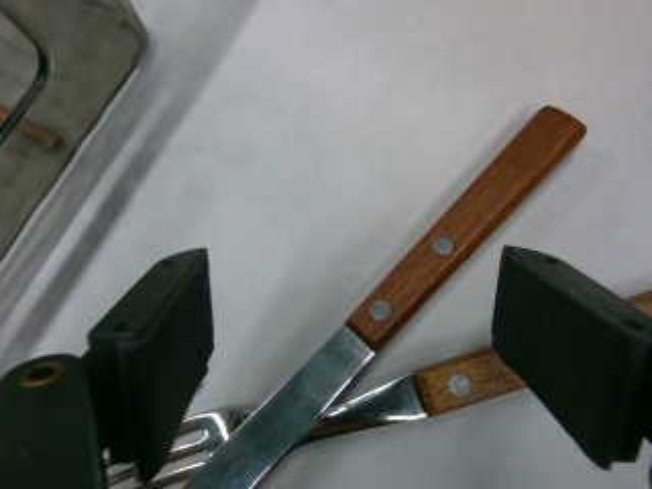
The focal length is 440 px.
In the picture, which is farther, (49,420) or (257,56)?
(257,56)

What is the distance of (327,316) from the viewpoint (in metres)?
0.139

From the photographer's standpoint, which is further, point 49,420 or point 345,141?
point 345,141

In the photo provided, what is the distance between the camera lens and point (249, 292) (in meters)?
0.140

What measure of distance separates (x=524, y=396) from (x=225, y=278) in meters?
0.100

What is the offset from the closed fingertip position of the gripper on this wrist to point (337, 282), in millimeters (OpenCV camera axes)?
(-4, 4, 28)

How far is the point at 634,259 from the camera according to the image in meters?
0.144

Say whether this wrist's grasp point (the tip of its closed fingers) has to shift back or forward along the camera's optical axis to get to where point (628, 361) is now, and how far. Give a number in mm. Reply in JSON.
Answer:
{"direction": "back", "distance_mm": 49}

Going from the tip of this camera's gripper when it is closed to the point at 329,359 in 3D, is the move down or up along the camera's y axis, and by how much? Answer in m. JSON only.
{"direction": "down", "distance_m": 0.026}

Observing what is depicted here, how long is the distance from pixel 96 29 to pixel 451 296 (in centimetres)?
13.5

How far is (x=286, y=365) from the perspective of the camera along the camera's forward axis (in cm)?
13.6

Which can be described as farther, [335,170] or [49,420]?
[335,170]

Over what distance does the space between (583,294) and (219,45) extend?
140 millimetres

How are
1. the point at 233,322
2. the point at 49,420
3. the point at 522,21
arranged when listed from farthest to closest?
the point at 522,21 > the point at 233,322 > the point at 49,420

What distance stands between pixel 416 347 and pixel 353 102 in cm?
8.5

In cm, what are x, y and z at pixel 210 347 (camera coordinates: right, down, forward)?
(-2.5, 2.3, 9.7)

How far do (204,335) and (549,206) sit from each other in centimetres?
11.8

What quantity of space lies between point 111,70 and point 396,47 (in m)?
0.097

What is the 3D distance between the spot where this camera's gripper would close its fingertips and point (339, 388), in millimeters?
36

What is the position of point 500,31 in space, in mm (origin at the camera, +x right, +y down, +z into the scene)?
(62, -76, 159)

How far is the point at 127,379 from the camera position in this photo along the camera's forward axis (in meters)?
0.062

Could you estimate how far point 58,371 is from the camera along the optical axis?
6.2 centimetres

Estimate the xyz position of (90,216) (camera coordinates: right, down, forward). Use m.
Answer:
(-0.078, -0.009, 0.144)

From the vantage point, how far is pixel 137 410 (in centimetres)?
6.4

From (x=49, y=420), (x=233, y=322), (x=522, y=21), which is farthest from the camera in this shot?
(x=522, y=21)

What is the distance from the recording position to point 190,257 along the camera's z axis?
0.088m

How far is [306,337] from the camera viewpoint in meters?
0.138
